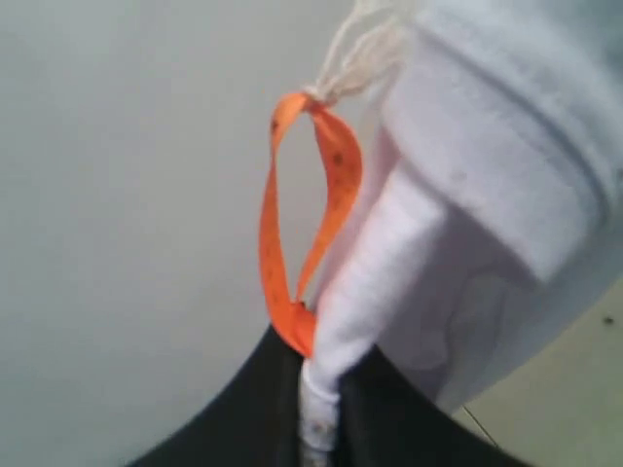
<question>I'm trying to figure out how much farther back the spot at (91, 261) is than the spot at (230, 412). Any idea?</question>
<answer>0.442m</answer>
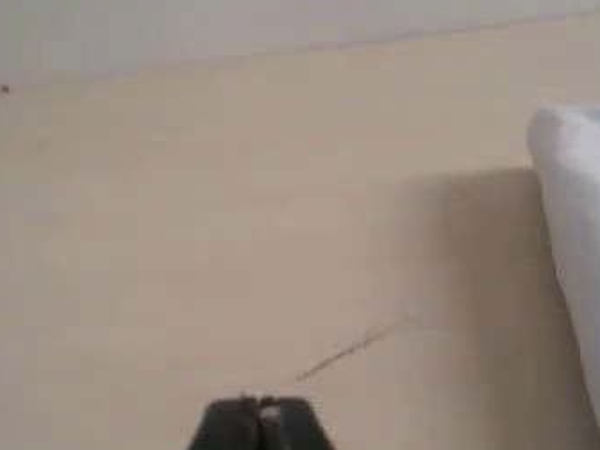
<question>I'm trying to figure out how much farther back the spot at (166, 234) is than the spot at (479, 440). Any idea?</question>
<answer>0.143m</answer>
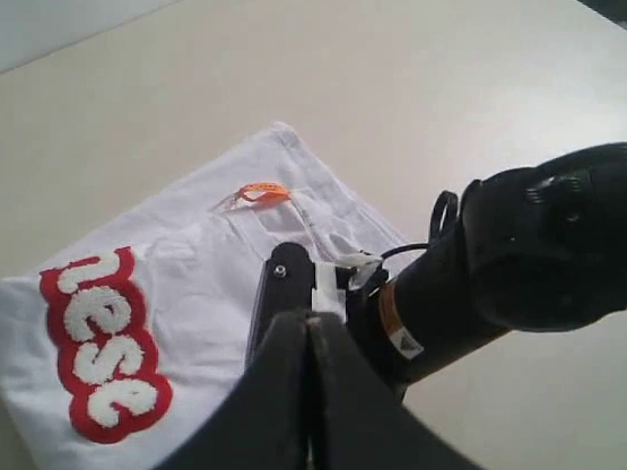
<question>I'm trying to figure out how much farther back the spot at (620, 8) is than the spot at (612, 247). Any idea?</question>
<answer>1.375m</answer>
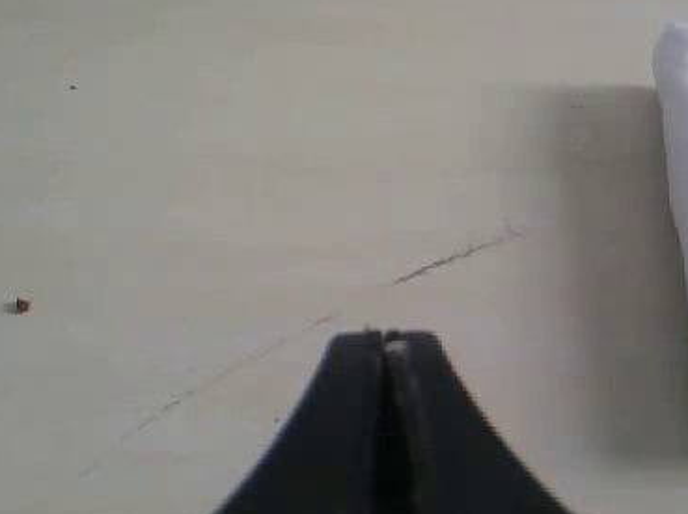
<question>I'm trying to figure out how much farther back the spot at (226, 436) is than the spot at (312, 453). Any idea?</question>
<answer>0.238m</answer>
